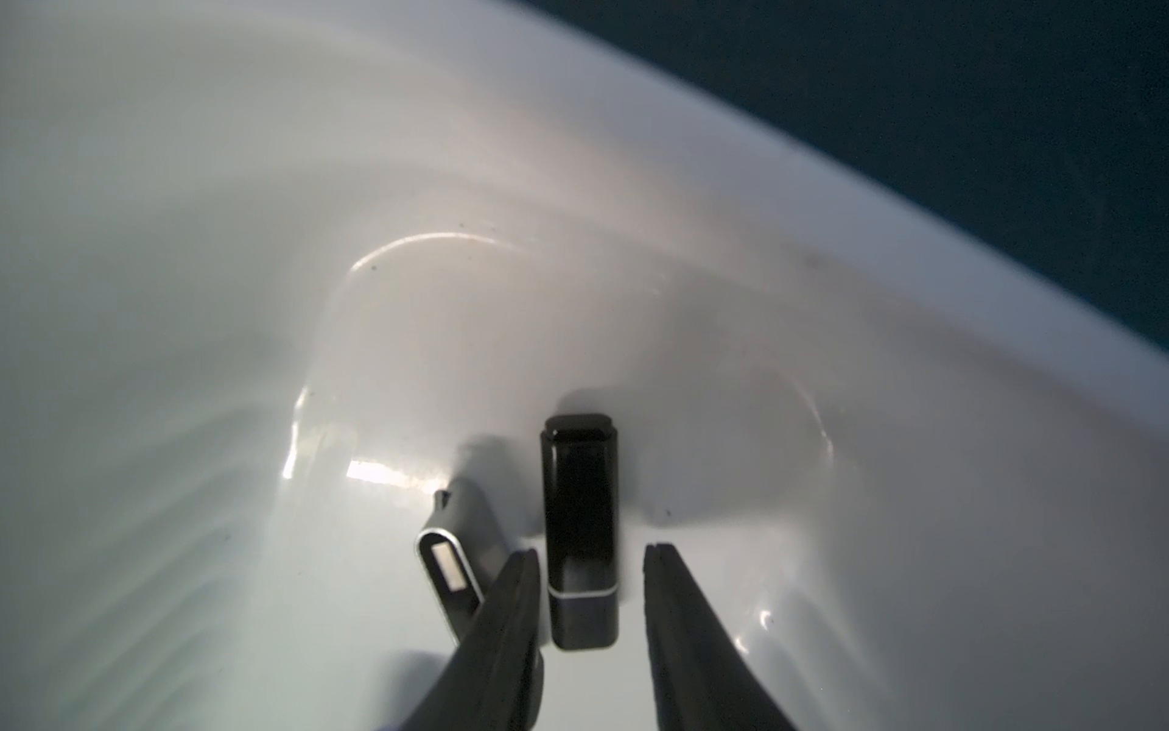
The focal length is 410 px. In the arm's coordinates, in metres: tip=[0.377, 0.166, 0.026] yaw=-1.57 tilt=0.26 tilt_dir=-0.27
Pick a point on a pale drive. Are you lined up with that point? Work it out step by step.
Pale drive: at (452, 557)
Spot straight below the gripper: (584, 584)
Error right in the image ~ -0.028 m
Error up in the image ~ 0.013 m
Image right, in the arm's axes = (cos(yaw), sin(yaw)) = (cos(-1.57), sin(-1.57)) = (0.001, -1.000)
Image up, in the arm's axes = (-sin(yaw), cos(yaw)) = (1.000, 0.001)
Move = error right * image right + error up * image up = -0.028 * (0.001, -1.000) + 0.013 * (1.000, 0.001) = (0.013, 0.028) m
New position = tip + move = (0.377, 0.166) + (0.013, 0.028) = (0.390, 0.194) m
Distance to move = sqrt(0.013**2 + 0.028**2) = 0.031 m
Lined up (within 0.02 m)? 0.031 >= 0.02, so no
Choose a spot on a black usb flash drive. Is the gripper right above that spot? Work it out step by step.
Black usb flash drive: at (581, 507)
Spot straight below the gripper: (584, 584)
Error right in the image ~ -0.001 m
Error up in the image ~ 0.021 m
Image right, in the arm's axes = (cos(yaw), sin(yaw)) = (cos(-1.57), sin(-1.57)) = (0.001, -1.000)
Image up, in the arm's axes = (-sin(yaw), cos(yaw)) = (1.000, 0.001)
Move = error right * image right + error up * image up = -0.001 * (0.001, -1.000) + 0.021 * (1.000, 0.001) = (0.021, 0.001) m
New position = tip + move = (0.377, 0.166) + (0.021, 0.001) = (0.398, 0.167) m
Distance to move = sqrt(0.021**2 + 0.001**2) = 0.021 m
Lined up (within 0.02 m)? 0.021 >= 0.02, so no
